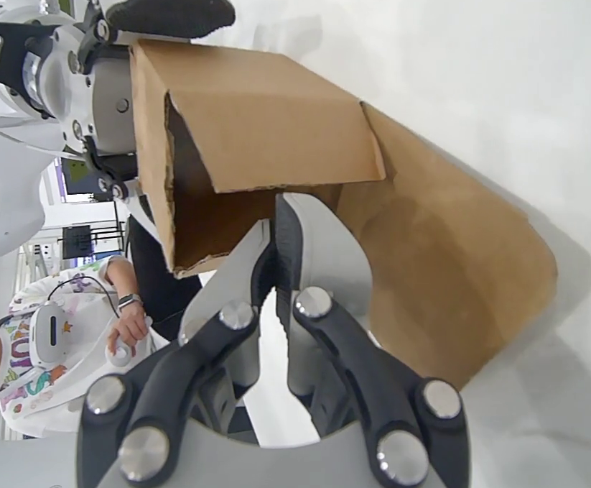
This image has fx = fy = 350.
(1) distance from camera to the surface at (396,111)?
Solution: 11.9 centimeters
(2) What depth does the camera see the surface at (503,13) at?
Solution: 8.0 centimeters
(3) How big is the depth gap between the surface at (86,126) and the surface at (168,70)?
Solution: 6.5 centimeters
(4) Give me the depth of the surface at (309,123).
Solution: 12.0 centimeters
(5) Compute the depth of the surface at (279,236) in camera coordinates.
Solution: 10.8 centimeters
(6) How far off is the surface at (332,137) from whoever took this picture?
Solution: 12.2 centimeters
